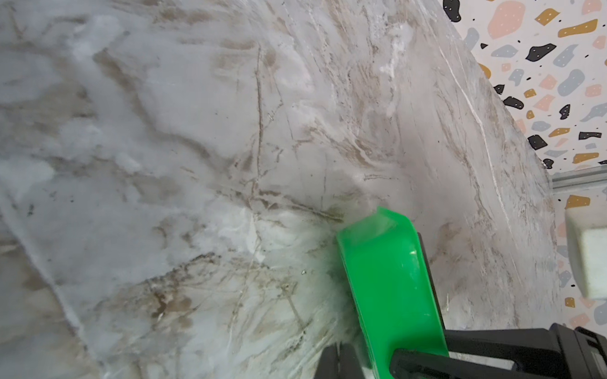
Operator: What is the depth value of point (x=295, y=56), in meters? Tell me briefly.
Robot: Point (x=295, y=56) sits 0.249m from the camera.
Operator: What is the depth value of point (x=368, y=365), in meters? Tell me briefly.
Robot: Point (x=368, y=365) sits 0.244m from the camera.
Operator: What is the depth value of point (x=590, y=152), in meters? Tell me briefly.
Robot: Point (x=590, y=152) sits 0.642m from the camera.
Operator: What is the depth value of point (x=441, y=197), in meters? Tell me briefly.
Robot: Point (x=441, y=197) sits 0.356m from the camera.
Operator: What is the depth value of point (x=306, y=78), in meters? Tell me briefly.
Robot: Point (x=306, y=78) sits 0.253m from the camera.
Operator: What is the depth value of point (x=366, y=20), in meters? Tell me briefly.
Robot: Point (x=366, y=20) sits 0.318m from the camera.
